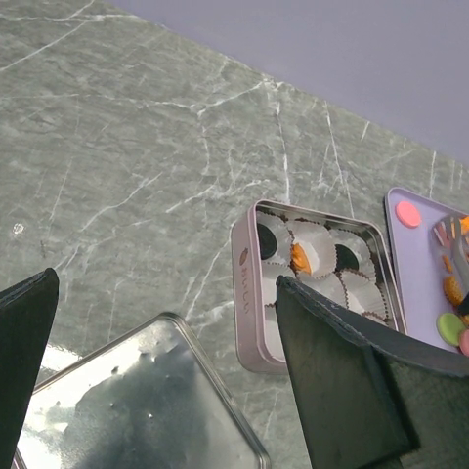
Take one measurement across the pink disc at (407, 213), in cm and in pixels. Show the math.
True size ~ 4.6 cm
Endpoints: (397, 204), (419, 225)
Apparent size = sqrt((419 - 397)**2 + (225 - 204)**2) = 30 px
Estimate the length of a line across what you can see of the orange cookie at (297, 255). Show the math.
True size ~ 3.4 cm
Endpoints: (294, 244), (303, 271)
Apparent size = sqrt((303 - 294)**2 + (271 - 244)**2) = 28 px
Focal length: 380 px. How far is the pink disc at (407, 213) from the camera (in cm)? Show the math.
Depth = focal length * true size / apparent size = 380 * 4.6 / 30 = 58.3 cm
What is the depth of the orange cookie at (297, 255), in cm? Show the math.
Depth = focal length * true size / apparent size = 380 * 3.4 / 28 = 46.1 cm
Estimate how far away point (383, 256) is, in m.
0.469
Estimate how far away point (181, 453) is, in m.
0.342
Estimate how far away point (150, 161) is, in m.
0.482
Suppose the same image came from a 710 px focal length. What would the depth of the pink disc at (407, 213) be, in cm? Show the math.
Depth = focal length * true size / apparent size = 710 * 4.6 / 30 = 108.9 cm
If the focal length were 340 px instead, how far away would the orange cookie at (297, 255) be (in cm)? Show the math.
Depth = focal length * true size / apparent size = 340 * 3.4 / 28 = 41.3 cm
